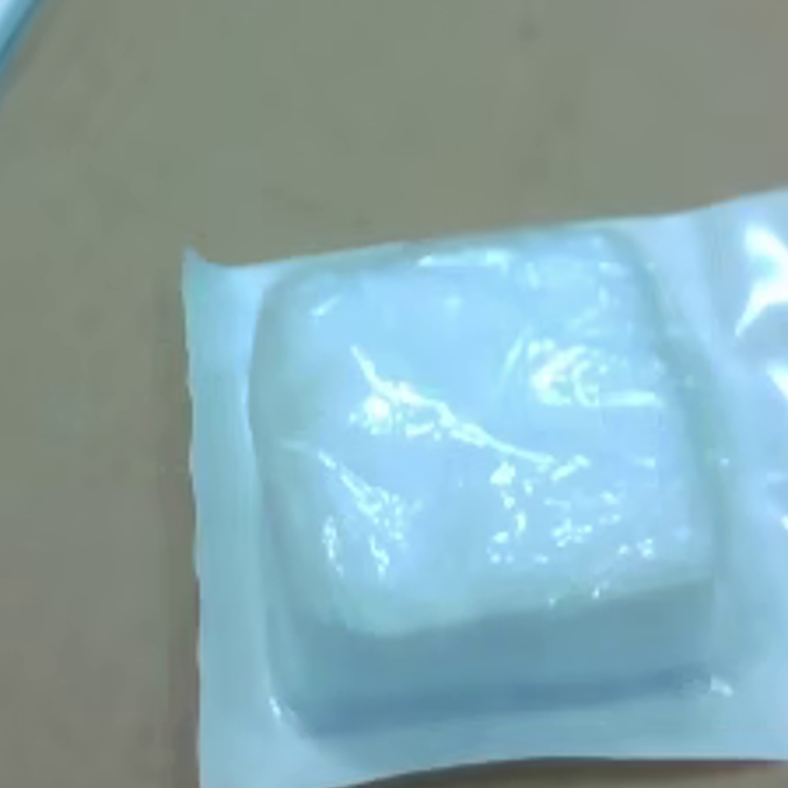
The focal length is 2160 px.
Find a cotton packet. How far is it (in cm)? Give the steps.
Pixel: (537, 488)
Edge pixels: (534, 229), (578, 756)
Size in the image = √((578 - 534)² + (756 - 229)²) = 529 px
True size ≈ 6.2 cm
Distance from the camera = focal length × true size / size in the image = 2160 × 6.2 / 529 = 25.3 cm
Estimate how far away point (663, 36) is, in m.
0.311
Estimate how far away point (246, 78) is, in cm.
31.0
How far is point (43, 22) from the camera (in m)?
0.319
